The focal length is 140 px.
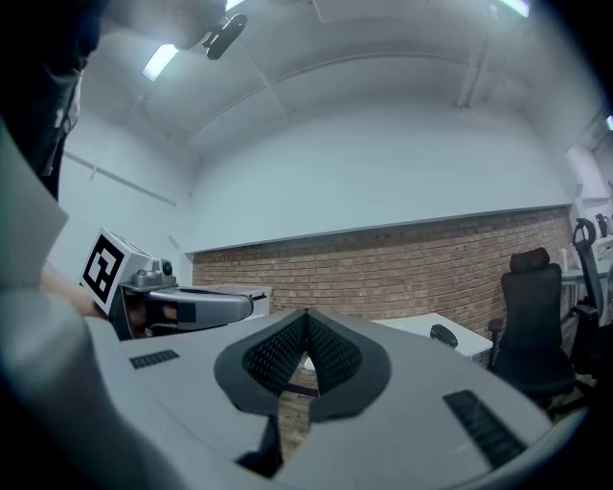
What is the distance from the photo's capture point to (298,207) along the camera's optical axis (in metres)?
1.166

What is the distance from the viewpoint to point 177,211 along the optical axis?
165.4 cm

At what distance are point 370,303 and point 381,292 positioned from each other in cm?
11.9

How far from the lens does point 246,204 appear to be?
54.15 inches

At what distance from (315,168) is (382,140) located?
0.659 m

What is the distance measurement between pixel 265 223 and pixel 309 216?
1.344 feet

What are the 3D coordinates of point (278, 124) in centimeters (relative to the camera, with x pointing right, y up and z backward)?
(-37.6, 148.9, -150.2)

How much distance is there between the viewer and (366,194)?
1001 mm

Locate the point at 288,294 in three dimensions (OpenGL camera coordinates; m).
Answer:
(-0.167, -0.437, -1.198)

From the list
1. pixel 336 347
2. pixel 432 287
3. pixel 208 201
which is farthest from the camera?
pixel 208 201

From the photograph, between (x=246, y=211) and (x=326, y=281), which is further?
(x=246, y=211)

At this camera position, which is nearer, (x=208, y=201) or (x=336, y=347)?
(x=336, y=347)

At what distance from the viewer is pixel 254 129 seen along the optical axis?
1.656 m

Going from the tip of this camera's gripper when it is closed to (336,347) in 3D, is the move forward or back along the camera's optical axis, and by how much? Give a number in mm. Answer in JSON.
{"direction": "back", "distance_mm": 36}

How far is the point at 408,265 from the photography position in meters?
0.935

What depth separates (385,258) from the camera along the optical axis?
1.001 m

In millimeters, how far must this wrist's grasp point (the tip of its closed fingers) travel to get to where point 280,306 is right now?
1229

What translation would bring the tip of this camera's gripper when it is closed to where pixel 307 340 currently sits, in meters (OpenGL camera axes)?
(0.007, -0.021, 0.007)

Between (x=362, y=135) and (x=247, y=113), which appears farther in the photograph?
(x=247, y=113)

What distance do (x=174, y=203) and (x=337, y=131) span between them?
2310 millimetres

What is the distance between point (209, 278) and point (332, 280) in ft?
4.957

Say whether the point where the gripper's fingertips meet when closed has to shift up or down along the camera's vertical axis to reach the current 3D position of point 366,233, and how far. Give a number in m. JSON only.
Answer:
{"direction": "up", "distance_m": 0.134}

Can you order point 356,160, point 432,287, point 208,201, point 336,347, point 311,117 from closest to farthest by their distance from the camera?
point 336,347, point 432,287, point 356,160, point 311,117, point 208,201

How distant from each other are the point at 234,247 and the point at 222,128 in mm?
1795

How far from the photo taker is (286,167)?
1.295m

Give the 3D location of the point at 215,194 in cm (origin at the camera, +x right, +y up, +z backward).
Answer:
(-117.1, 61.9, -161.1)

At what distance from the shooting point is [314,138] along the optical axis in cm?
126.6
